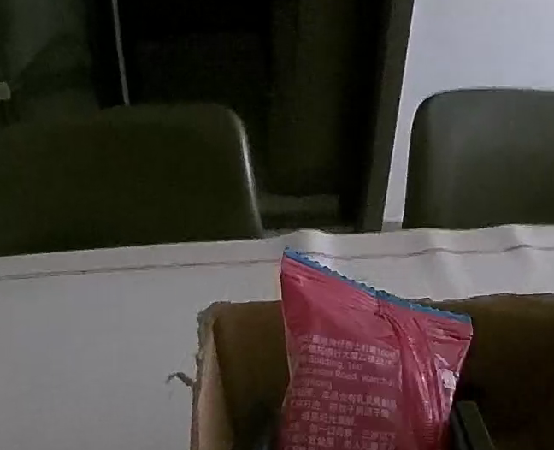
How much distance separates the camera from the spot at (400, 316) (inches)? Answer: From the lens, the spot at (400, 316) is about 5in away.
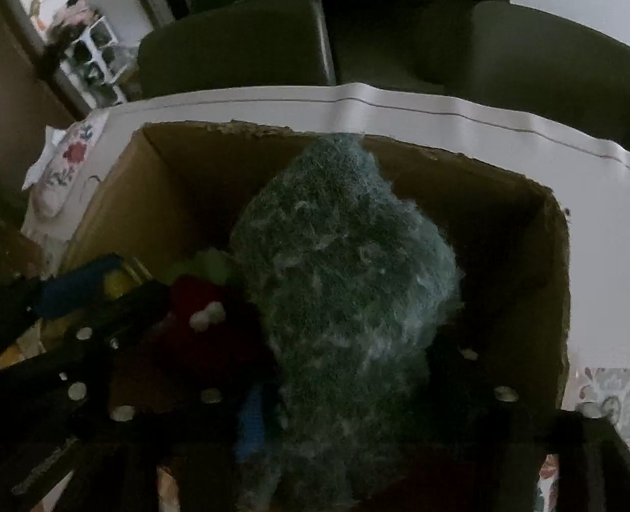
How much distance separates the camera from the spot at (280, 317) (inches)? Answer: From the lens, the spot at (280, 317) is about 4in away.
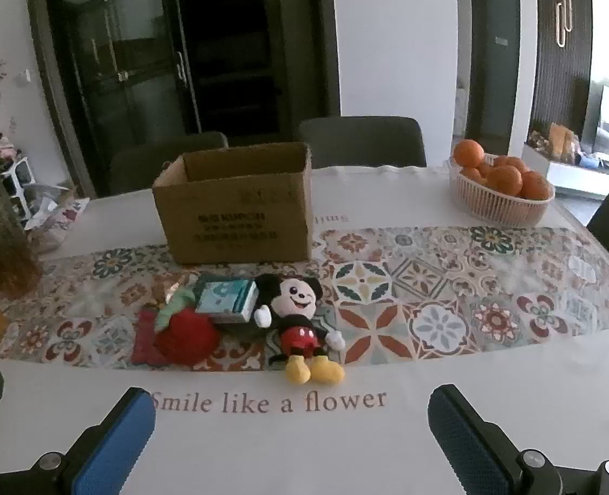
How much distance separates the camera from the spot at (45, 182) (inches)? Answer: From the lens, the spot at (45, 182) is about 63in away.
